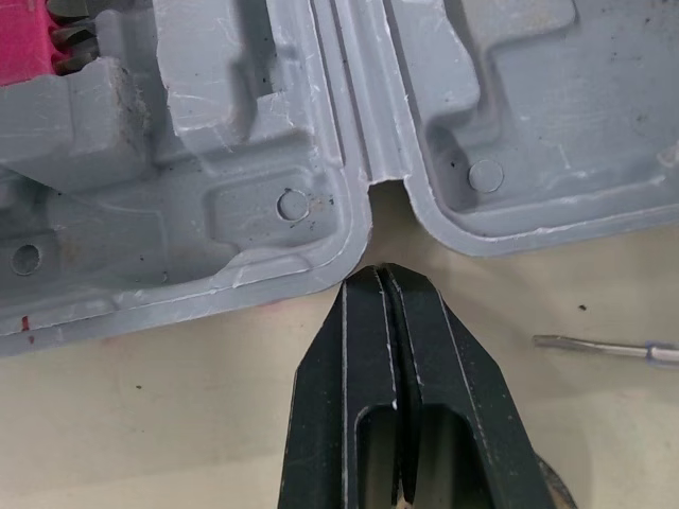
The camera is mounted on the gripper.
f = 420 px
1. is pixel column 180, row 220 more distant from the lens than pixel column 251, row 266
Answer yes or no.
yes
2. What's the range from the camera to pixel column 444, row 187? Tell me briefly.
In this image, the depth of pixel column 444, row 187 is roughly 0.098 metres.
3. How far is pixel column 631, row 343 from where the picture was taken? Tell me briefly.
The z-distance from the camera to pixel column 631, row 343 is 0.097 metres.
